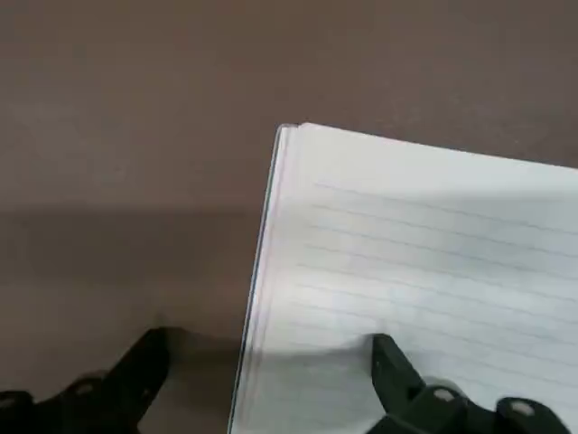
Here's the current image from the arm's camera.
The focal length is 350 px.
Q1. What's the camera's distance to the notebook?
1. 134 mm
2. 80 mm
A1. 1. 134 mm

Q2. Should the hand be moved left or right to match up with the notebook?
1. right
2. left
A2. 1. right

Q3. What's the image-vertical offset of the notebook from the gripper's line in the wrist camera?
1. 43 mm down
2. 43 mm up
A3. 2. 43 mm up

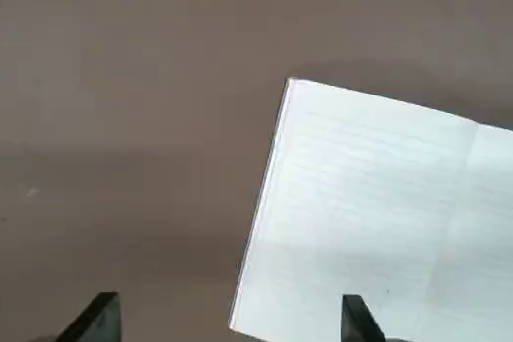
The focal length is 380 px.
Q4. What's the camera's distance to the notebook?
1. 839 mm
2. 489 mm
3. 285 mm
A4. 3. 285 mm

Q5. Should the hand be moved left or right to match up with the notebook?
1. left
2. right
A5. 2. right

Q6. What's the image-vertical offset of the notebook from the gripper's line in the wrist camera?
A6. 8 mm up.

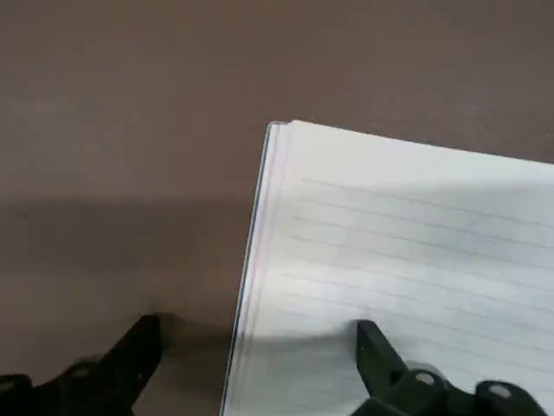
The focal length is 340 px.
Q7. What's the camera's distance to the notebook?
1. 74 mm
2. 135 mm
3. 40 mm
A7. 2. 135 mm

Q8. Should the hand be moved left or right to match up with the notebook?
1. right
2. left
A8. 1. right

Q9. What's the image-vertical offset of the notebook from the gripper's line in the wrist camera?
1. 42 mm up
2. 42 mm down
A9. 1. 42 mm up

